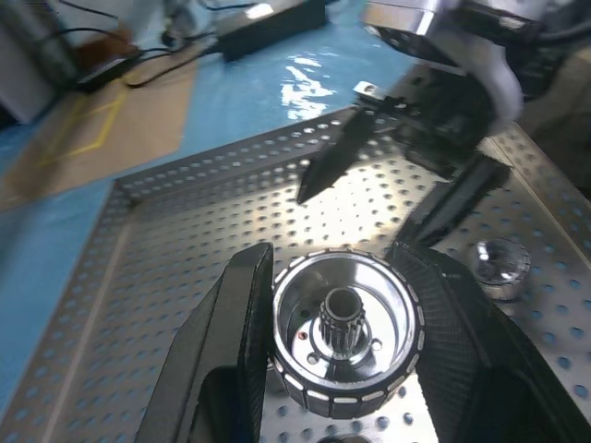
> What is the distance between the camera and the metal roller at (344, 330) in mm? Digits only.
80
> Checking: how far is pixel (330, 399) from my camera right now in mm? Digits only.
75
> From this vantage point, how far off is pixel (465, 64) in mm? Digits only.
172
> Pixel (383, 101) closer than pixel (66, 161)? Reply YES or NO.
YES
> Work out how far pixel (556, 343) is from the camera's viewpoint. Report lengths in mm. Digits only.
198
> Estimate how far pixel (465, 64) lies from the metal roller at (344, 330) in the physical scene. Report lengths in mm. Digits only.
155
> I need to know if pixel (74, 345) is closer than 500mm to the camera. Reply YES or NO.
YES
